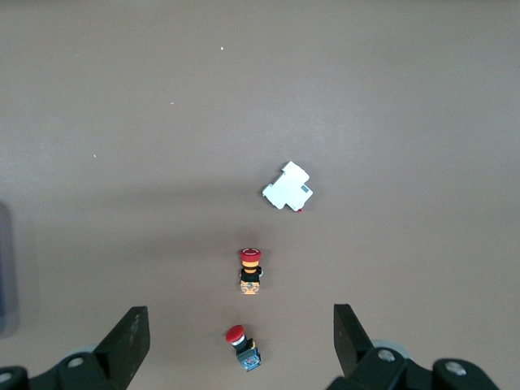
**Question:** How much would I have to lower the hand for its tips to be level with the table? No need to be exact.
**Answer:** The tips are 41 centimetres up.

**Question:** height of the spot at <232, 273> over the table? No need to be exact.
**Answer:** It's 0 centimetres up.

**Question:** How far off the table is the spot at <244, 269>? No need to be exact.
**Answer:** It's 2 centimetres up.

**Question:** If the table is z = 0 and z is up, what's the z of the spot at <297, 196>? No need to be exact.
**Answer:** Its height is 3 centimetres.

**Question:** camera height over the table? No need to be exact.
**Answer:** It's 57 centimetres up.

